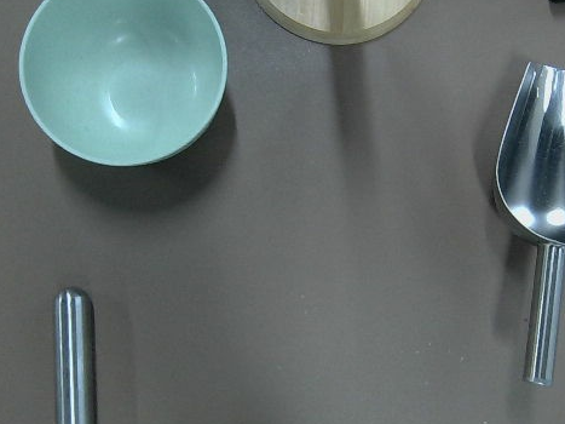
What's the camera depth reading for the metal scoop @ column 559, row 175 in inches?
15.5 inches
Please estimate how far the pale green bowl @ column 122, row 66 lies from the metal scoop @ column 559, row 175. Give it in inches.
13.0 inches
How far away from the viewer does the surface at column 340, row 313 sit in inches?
16.2 inches
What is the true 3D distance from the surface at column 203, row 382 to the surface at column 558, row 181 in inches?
11.7 inches
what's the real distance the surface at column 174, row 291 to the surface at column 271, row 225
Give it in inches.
3.4 inches
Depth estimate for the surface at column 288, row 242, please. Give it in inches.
16.5 inches
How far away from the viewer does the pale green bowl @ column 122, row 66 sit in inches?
16.9 inches
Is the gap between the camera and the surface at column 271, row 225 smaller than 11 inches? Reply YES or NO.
NO
